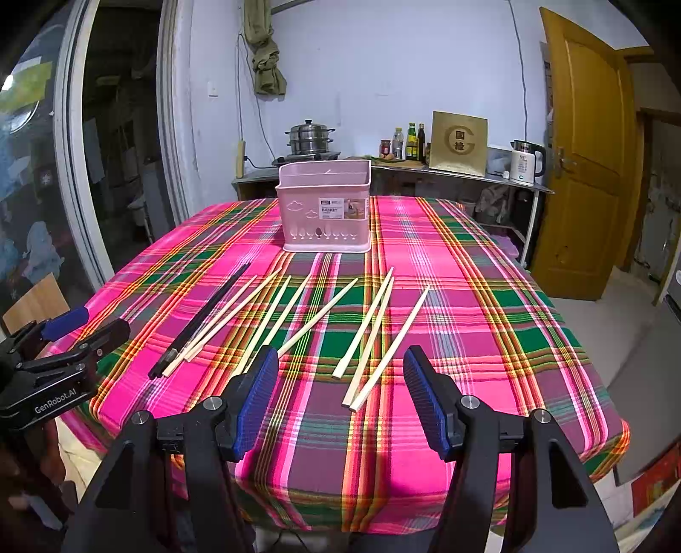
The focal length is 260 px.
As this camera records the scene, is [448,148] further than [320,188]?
Yes

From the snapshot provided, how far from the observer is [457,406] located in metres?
0.071

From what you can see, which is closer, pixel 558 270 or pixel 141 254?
pixel 141 254

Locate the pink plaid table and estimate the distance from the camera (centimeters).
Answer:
(490, 298), 29.4 centimeters

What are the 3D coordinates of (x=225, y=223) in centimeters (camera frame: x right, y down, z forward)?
(-28.7, -13.3, 60.3)

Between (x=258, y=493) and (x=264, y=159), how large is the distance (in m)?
1.912

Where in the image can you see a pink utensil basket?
(326, 211)

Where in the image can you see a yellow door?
(588,162)

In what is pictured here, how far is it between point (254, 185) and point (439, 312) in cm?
156.6

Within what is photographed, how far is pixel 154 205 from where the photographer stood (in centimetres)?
162.9

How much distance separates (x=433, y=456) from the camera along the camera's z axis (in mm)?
143

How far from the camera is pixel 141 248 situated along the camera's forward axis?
7.416ft

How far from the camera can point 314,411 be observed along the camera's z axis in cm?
18.3

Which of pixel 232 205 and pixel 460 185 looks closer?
pixel 232 205

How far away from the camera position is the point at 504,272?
343 mm

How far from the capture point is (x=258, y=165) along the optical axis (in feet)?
5.351

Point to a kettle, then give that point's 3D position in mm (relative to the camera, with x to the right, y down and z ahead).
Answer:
(526, 162), at (951, -596, 998)

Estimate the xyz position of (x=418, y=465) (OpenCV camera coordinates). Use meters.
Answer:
(0.054, 0.128, 0.139)

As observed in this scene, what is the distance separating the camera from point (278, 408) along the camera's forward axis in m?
0.185

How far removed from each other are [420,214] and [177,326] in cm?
54.5

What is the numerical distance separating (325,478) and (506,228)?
5.746 ft
